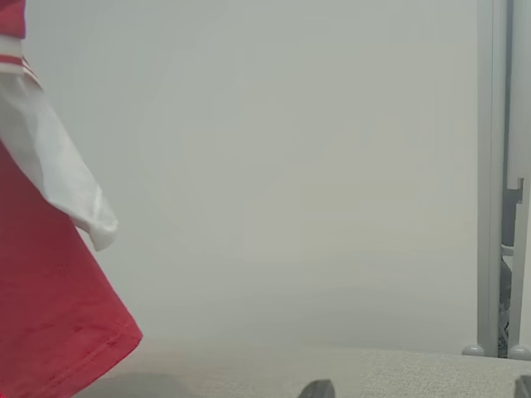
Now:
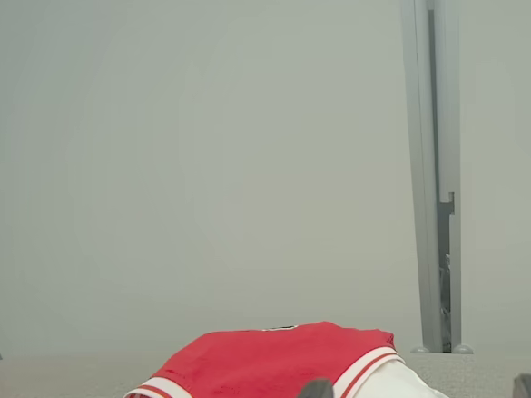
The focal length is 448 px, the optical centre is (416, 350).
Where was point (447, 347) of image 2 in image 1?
[502, 347]
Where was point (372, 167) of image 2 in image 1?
[435, 149]
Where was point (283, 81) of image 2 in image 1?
[345, 54]
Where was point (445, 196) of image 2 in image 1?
[513, 183]
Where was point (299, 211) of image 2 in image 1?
[355, 195]
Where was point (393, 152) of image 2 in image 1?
[459, 132]
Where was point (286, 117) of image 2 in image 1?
[346, 94]
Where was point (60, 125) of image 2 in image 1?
[118, 101]
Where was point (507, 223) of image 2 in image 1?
out of view
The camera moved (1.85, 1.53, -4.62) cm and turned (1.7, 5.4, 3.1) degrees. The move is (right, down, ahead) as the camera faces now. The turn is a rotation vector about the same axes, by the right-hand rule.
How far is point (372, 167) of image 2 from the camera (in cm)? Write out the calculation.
Same point in image 1: (435, 149)
Lens distortion: small
With the camera's turn undone = (435, 149) rotated by (-1.7, -5.4, -3.1) degrees = (382, 165)
Parallax in x = 382 - 372 = 10 px
Pixels from centre = 382 - 416 = -34 px
Depth = (focal length * move right - pixels from centre * move ahead) / parallax = (448 * 1.85 - (-34) * (-4.62)) / 10 = (828.8 - 157.08) / 10 = 671.72 / 10 = 67.2 cm
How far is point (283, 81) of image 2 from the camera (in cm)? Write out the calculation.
Same point in image 1: (345, 54)
Lens distortion: small
With the camera's turn undone = (345, 54) rotated by (-1.7, -5.4, -3.1) degrees = (287, 72)
Parallax in y = 72 - 81 = -9 px, too small to triangulate
Depth by eye: about 63.6 cm
